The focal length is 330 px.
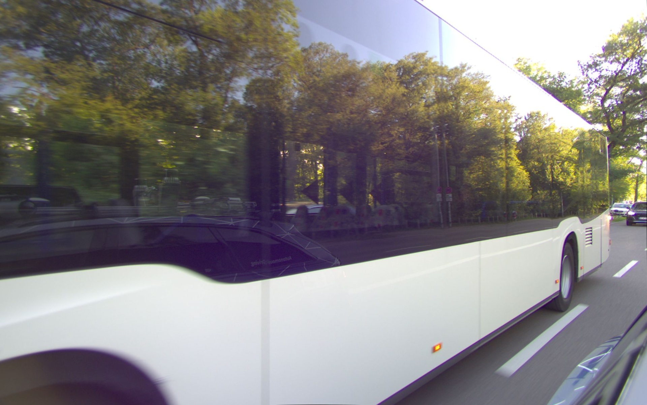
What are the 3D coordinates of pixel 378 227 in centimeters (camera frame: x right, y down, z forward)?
(100, 47, 566)

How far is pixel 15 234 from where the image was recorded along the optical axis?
2.48 m

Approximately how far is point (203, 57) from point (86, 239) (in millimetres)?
1860

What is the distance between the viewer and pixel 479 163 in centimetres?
819

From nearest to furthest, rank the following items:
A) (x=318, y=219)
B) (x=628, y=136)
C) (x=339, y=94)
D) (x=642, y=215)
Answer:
1. (x=339, y=94)
2. (x=318, y=219)
3. (x=642, y=215)
4. (x=628, y=136)

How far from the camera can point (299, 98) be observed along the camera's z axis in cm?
152

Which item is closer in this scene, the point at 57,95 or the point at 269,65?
the point at 269,65

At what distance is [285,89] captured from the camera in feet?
4.72

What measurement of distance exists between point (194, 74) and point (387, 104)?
116cm

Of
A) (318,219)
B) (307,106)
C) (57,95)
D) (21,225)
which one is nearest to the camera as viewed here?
(307,106)

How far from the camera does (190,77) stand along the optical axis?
4.02 ft

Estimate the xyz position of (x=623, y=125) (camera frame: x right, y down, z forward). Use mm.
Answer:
(29141, -6703, 31972)

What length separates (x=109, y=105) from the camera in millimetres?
3101

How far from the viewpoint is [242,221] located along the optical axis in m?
4.06

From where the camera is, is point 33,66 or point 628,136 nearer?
point 33,66

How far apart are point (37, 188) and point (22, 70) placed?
90 cm

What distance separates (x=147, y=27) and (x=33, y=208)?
2.48 m

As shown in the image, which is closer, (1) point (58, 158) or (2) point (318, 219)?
(1) point (58, 158)

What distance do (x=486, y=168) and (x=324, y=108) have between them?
8.25 meters

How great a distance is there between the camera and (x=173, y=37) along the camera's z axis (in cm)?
116

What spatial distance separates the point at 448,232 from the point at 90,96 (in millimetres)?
5356

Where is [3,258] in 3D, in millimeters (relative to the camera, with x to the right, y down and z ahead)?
(-2057, 374, 2177)

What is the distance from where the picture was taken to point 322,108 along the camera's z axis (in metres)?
1.59
